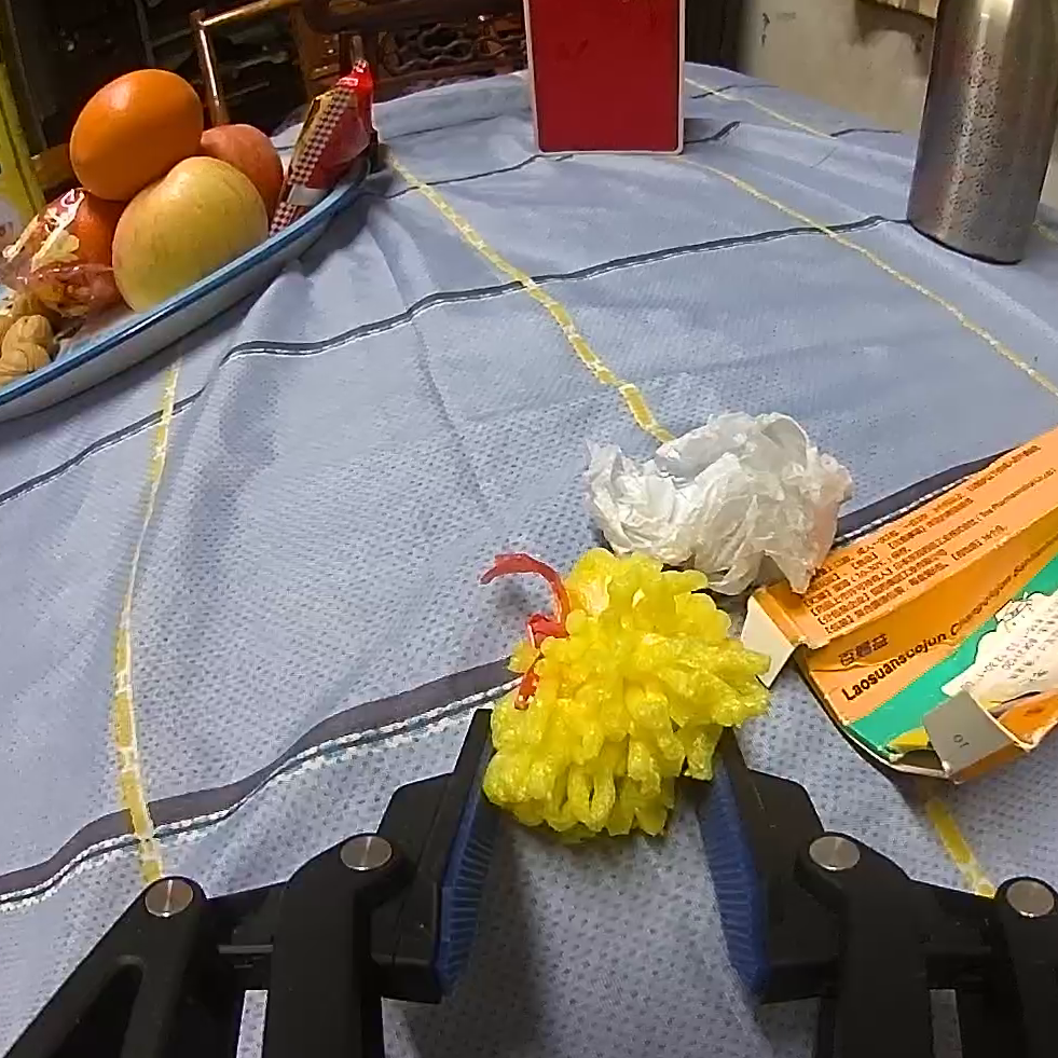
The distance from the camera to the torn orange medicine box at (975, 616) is thirteen centimetres.
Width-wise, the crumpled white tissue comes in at six centimetres.
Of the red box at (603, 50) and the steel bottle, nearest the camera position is the steel bottle.
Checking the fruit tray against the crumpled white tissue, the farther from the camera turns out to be the fruit tray.
